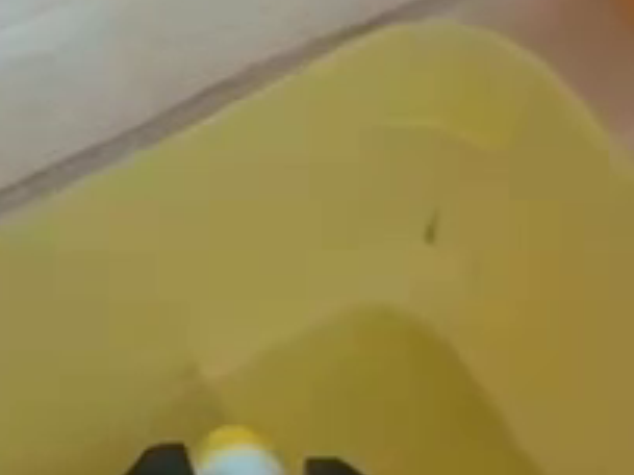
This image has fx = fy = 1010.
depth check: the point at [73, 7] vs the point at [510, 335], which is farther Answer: The point at [73, 7].
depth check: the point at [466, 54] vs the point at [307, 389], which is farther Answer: The point at [307, 389].
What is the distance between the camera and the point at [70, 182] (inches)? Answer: 8.3 inches.
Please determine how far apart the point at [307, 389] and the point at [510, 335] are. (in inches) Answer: 1.5 inches.
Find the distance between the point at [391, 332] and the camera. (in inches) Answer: 7.8 inches.
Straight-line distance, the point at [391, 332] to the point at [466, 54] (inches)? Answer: 2.7 inches.
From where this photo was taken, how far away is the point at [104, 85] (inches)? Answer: 8.7 inches.
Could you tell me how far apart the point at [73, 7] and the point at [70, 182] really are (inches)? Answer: 1.8 inches.
